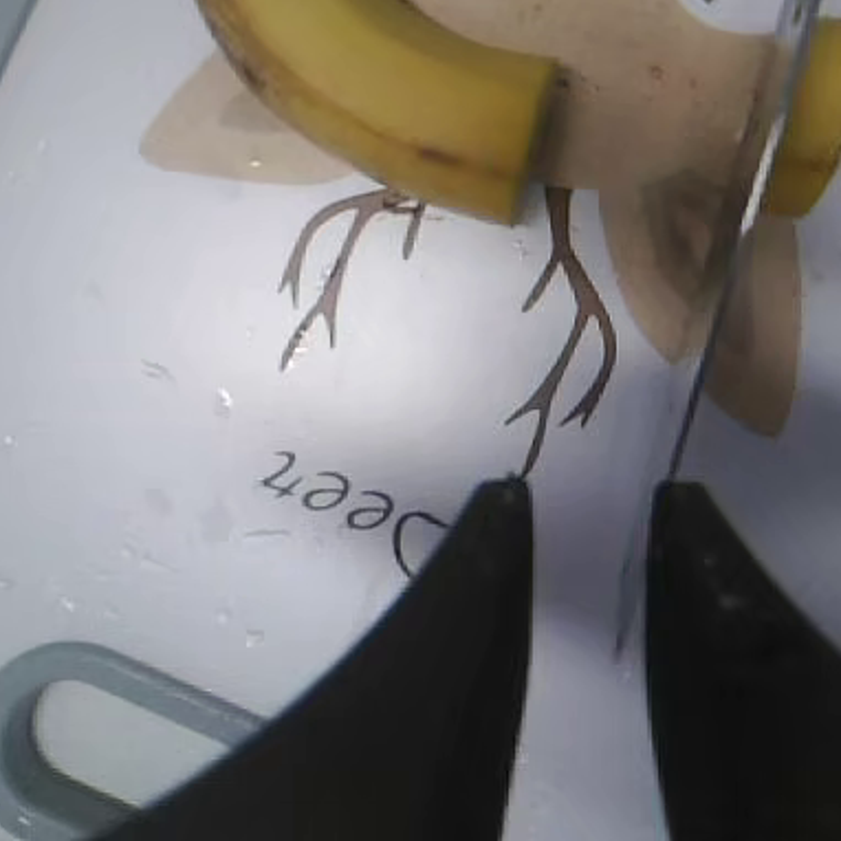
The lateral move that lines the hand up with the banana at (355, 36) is 0.040 metres left.
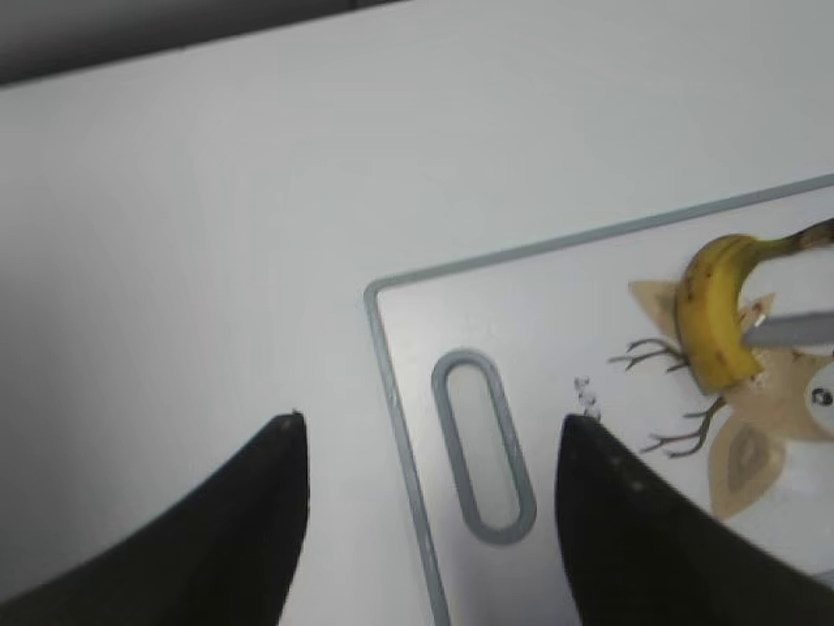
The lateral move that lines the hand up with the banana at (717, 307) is 0.158 metres right.
